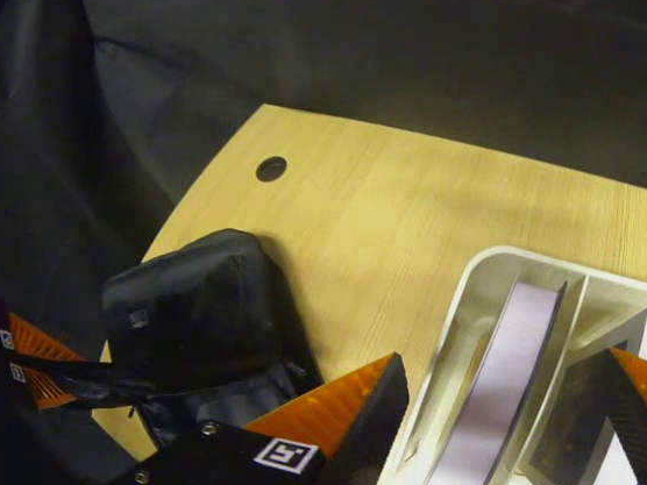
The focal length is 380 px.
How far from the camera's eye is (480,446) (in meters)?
0.153

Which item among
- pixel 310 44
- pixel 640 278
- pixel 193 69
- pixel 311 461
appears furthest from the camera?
pixel 193 69

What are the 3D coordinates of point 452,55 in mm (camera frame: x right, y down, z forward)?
(117, -223, 329)

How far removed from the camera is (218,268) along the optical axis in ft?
1.455

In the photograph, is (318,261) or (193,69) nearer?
(318,261)

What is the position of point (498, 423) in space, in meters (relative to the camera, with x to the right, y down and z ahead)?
(0.075, 0.106, 0.153)

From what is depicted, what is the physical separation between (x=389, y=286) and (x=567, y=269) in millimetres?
243

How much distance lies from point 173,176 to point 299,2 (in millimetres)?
520

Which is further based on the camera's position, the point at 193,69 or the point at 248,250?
the point at 193,69

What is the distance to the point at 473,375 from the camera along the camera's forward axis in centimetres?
35.3

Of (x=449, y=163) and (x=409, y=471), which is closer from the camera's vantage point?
(x=409, y=471)

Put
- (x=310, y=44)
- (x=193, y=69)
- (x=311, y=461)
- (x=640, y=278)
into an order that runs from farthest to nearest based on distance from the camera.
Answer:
(x=193, y=69), (x=310, y=44), (x=640, y=278), (x=311, y=461)

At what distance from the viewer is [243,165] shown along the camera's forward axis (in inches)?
26.10

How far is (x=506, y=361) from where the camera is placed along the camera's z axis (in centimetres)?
16.2

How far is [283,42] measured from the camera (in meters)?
0.456

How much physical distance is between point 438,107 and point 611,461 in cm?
47.3

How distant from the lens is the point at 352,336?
0.425 metres

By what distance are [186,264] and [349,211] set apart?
24.0cm

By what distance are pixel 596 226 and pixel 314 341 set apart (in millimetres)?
393

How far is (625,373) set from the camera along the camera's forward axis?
9.3 centimetres

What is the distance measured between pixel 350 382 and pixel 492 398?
8.1 cm

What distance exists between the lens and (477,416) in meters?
0.158

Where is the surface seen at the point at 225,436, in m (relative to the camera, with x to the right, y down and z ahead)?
(-0.035, 0.060, 0.092)
